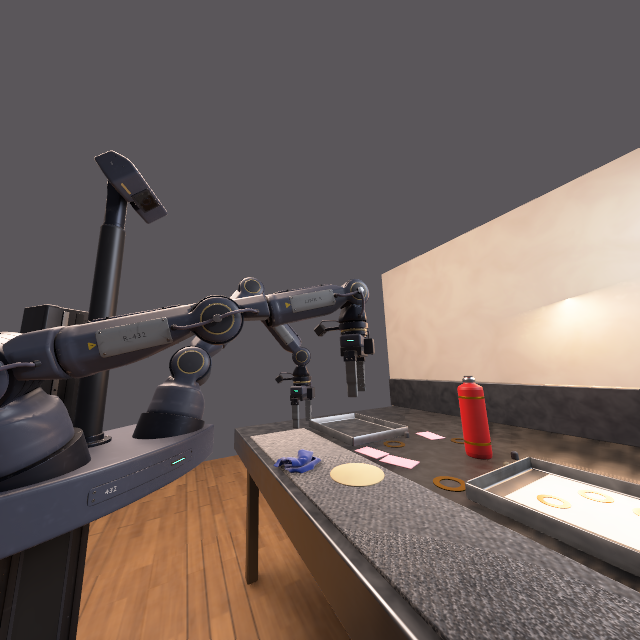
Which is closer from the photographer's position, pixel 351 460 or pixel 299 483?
pixel 299 483

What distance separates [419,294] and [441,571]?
9.398ft

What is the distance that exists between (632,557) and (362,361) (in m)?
0.54

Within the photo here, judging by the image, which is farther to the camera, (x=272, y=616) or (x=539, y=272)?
(x=539, y=272)

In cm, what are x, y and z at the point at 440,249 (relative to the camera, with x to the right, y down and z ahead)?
(133.7, -78.2, 278.1)

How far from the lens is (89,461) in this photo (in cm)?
45.5

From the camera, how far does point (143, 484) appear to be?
48.0 cm

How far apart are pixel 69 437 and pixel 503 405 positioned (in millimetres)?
1745

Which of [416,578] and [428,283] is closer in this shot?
[416,578]

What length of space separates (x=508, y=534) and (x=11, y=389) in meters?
0.89

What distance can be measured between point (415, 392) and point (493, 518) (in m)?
1.39

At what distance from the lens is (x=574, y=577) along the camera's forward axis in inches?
15.54

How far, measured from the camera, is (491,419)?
142.9 cm

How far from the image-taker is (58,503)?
0.38m

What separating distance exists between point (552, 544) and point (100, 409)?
98.3 centimetres

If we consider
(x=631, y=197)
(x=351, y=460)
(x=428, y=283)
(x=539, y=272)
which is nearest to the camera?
(x=351, y=460)

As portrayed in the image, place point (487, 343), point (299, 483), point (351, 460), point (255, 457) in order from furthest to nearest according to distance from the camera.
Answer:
point (487, 343) → point (255, 457) → point (351, 460) → point (299, 483)

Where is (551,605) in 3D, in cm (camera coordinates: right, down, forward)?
(32.5, 40.0, 35.1)

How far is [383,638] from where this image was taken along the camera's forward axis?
14.40 inches

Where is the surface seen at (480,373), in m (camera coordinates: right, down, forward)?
(1.494, 0.498, 2.332)

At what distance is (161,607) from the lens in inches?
48.02

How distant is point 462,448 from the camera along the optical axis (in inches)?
40.16

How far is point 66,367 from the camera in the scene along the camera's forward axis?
0.39 metres
